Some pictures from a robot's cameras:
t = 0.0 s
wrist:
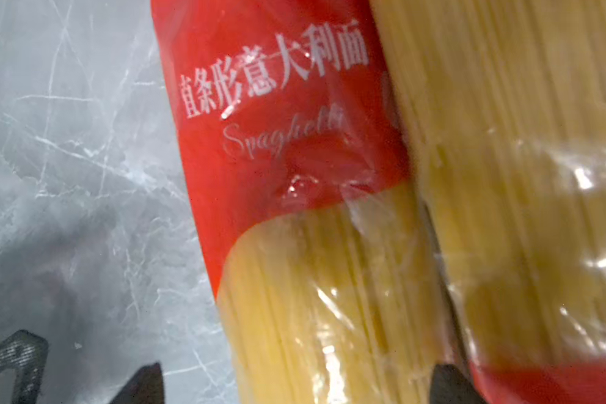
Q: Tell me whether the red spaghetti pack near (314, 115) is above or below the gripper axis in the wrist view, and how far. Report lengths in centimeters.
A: Up 4.9 cm.
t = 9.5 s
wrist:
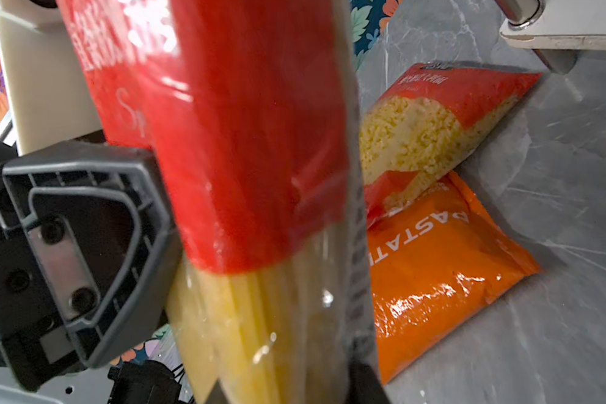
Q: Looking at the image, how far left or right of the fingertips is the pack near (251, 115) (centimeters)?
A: Left 0.5 cm.
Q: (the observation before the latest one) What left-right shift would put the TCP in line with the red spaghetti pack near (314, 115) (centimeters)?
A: Right 0.7 cm.
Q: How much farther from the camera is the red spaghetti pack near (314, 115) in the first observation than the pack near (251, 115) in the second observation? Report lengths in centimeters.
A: 4.0 cm.
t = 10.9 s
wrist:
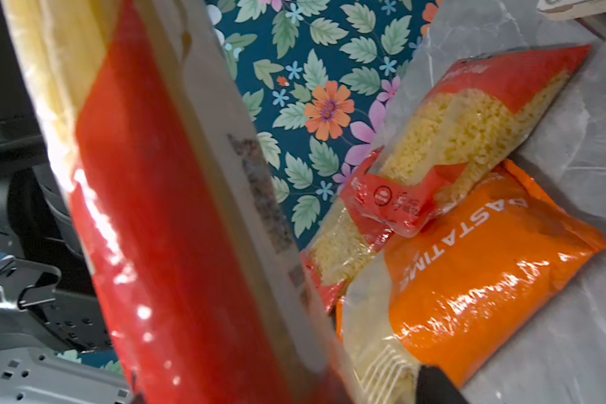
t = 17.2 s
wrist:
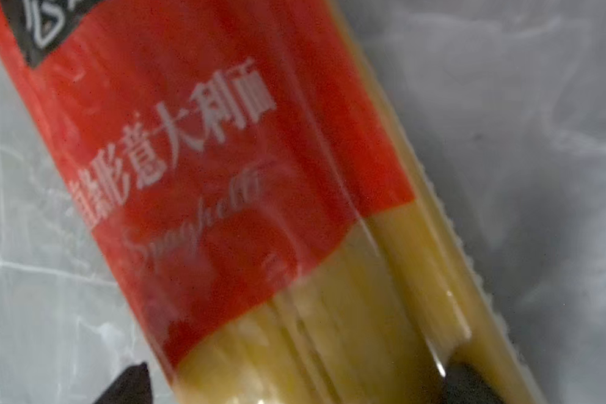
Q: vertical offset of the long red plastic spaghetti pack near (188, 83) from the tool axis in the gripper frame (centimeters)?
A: Up 6.3 cm.
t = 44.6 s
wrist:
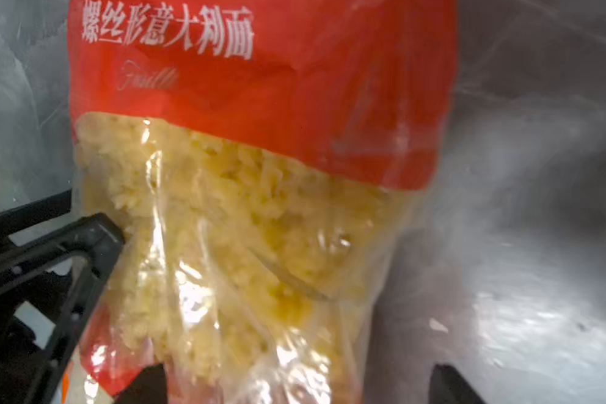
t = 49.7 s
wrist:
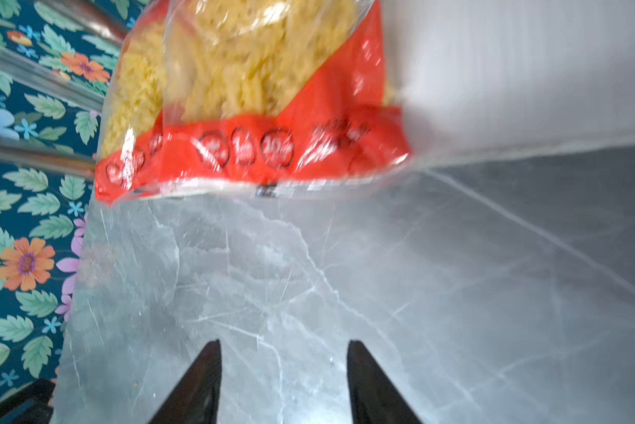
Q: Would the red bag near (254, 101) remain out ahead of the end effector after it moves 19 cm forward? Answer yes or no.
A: No.
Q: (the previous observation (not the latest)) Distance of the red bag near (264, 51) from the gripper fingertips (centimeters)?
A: ~7.5 cm.
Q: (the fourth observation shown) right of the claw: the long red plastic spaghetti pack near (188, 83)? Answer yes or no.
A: No.
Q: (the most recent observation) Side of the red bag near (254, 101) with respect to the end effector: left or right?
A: Left.
